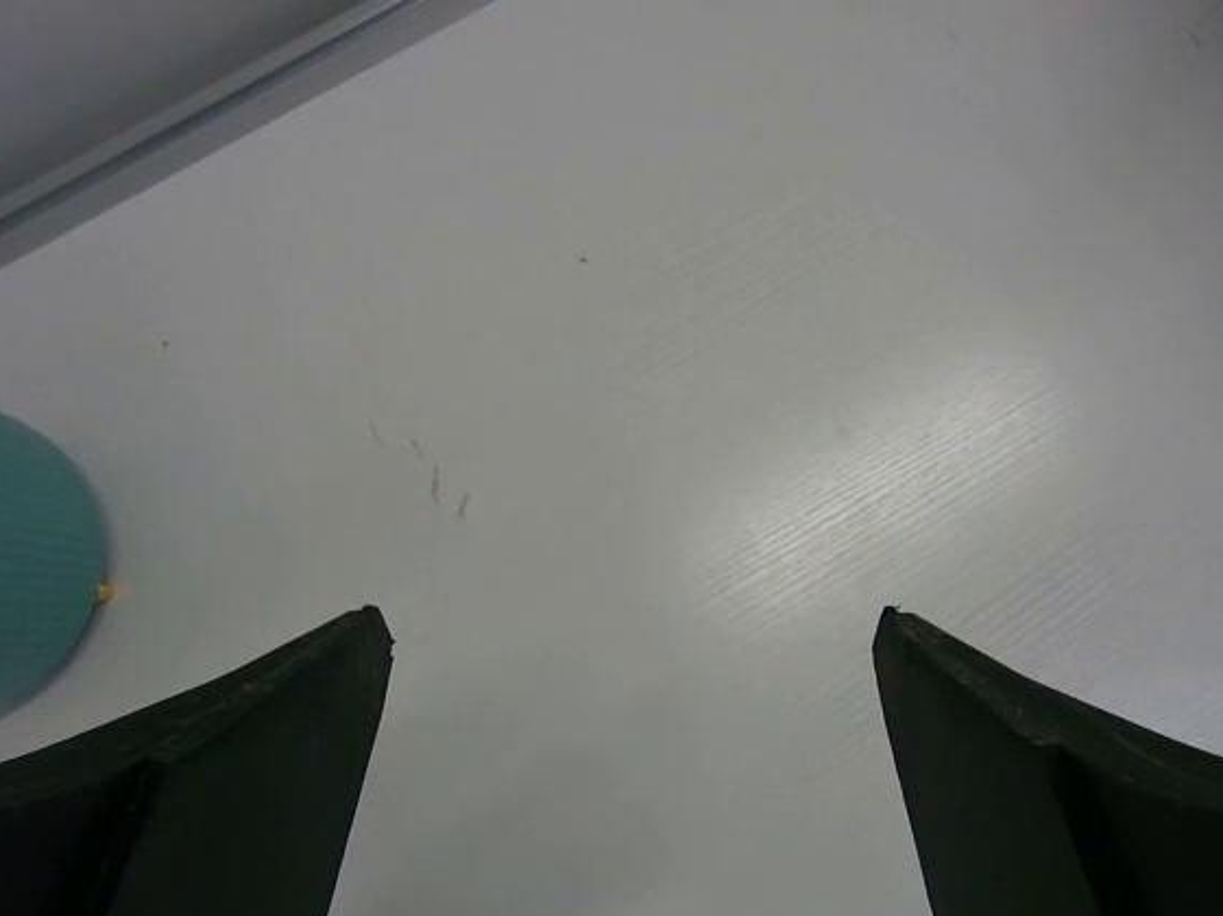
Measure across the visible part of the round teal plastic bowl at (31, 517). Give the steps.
Actual span ≈ 12.2 cm
Edge pixels: (33, 430), (33, 692)
Span in the image = 692 - 430 = 262 px
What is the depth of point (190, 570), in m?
0.415
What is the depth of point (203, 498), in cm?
42.0
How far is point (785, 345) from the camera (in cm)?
43.7
